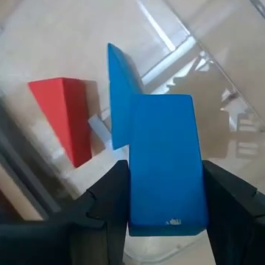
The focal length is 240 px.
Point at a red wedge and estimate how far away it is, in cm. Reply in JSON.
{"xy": [68, 118], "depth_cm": 15.7}
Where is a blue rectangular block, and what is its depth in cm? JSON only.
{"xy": [164, 157], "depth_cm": 9.3}
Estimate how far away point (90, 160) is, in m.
0.192
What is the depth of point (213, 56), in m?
0.162
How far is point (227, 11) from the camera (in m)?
0.155
